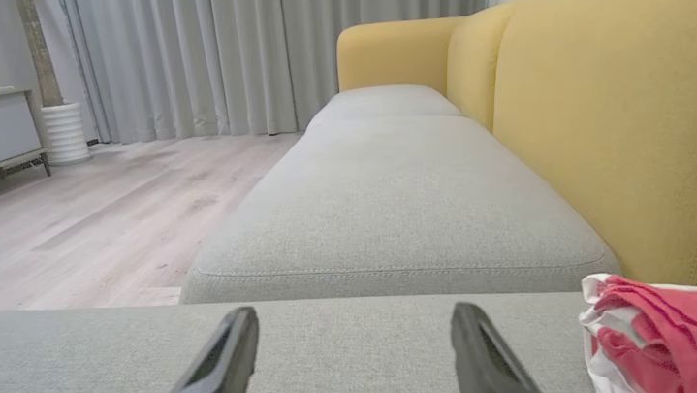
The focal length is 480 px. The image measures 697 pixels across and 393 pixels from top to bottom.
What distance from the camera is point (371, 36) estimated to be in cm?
273.9

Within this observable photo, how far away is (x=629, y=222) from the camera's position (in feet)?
1.963

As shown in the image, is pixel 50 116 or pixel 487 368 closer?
pixel 487 368

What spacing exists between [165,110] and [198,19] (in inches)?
27.33

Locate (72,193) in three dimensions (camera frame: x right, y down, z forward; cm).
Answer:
(-138.9, -1.3, 242.3)

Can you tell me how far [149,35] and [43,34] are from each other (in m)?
0.698

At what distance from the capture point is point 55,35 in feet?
11.345

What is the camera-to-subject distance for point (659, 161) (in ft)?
1.800

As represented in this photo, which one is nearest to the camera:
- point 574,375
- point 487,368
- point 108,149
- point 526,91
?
point 487,368

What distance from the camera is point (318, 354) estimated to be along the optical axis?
1.034 feet

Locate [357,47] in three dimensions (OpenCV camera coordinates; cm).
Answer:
(4.7, -79.5, 277.2)

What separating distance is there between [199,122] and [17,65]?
1.177 m

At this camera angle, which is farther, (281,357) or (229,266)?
(229,266)

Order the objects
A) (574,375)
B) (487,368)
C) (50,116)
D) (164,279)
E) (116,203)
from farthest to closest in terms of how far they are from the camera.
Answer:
(50,116) > (116,203) > (164,279) > (574,375) > (487,368)

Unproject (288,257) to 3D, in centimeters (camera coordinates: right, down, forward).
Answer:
(-7.5, 7.6, 58.7)

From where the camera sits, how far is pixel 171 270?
142.0cm

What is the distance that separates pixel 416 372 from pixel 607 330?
0.112 m

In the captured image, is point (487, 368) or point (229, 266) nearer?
point (487, 368)

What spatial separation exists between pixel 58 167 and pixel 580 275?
130.93 inches

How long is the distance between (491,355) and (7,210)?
267.0cm

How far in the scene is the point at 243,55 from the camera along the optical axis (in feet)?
11.880

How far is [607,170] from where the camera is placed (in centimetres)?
67.5

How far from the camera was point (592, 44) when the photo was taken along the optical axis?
0.770 m
